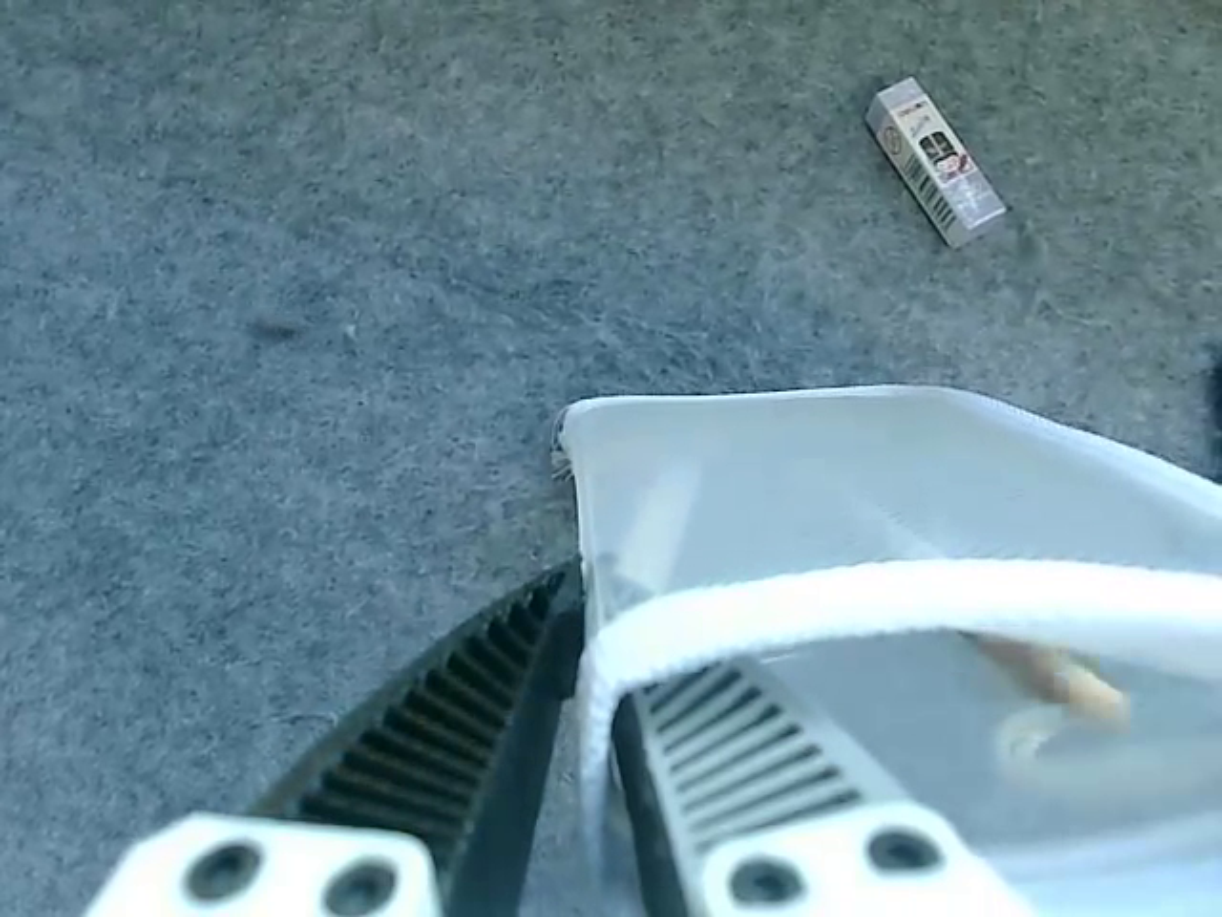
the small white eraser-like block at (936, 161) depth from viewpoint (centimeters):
29.1
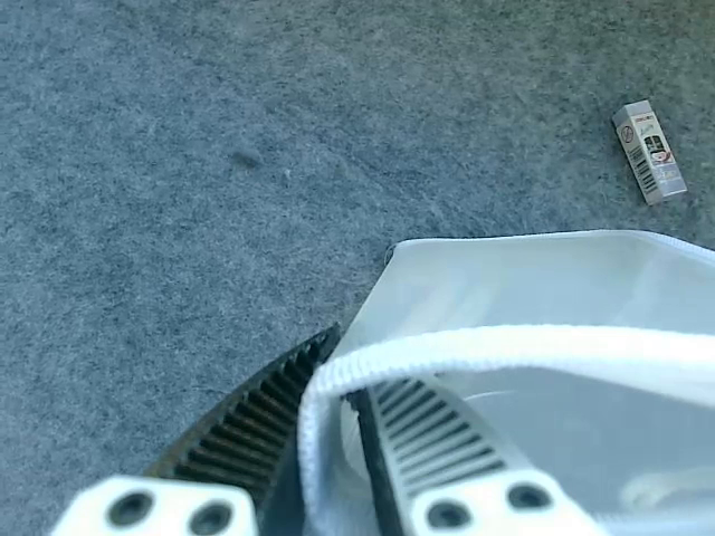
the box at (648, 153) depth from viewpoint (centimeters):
28.5
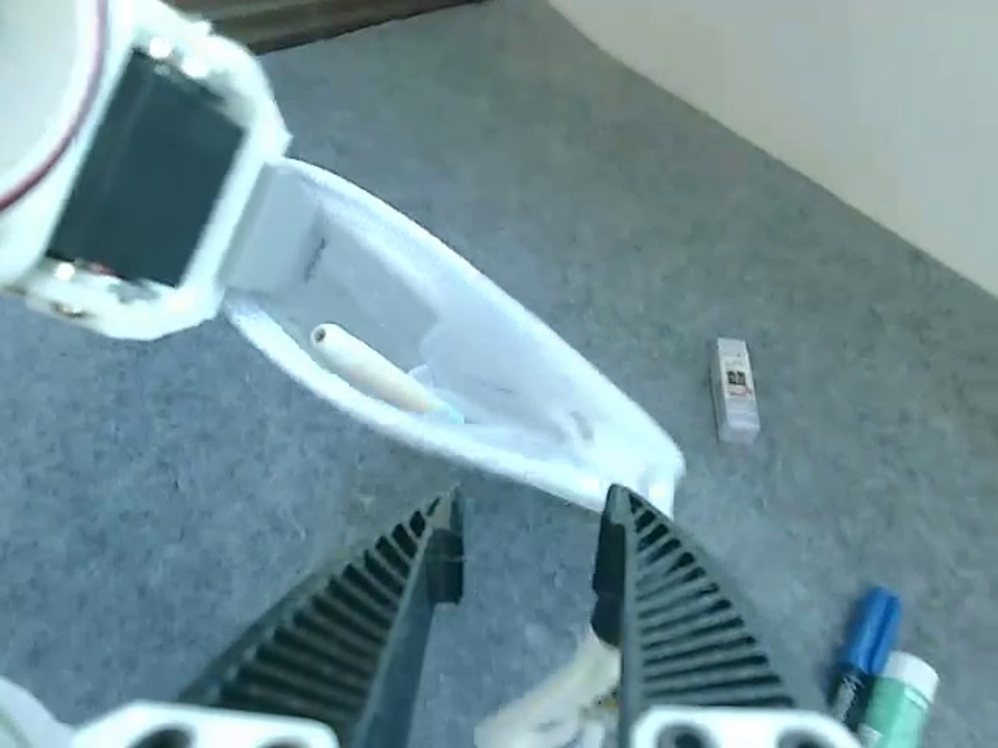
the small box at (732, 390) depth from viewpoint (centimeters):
35.9
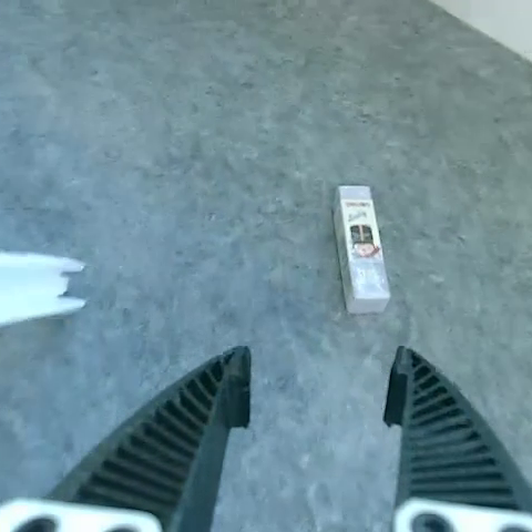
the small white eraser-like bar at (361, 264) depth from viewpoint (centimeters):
22.2
